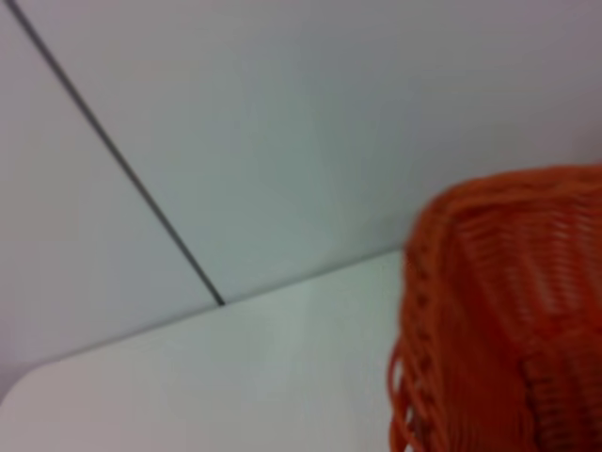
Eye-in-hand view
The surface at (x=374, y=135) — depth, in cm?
32 centimeters
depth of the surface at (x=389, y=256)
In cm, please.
37 centimeters
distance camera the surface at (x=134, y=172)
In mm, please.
313 millimeters
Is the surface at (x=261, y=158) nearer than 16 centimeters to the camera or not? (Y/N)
N
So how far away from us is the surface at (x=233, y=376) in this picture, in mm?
345 millimeters
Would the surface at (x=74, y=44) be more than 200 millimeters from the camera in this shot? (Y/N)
Y
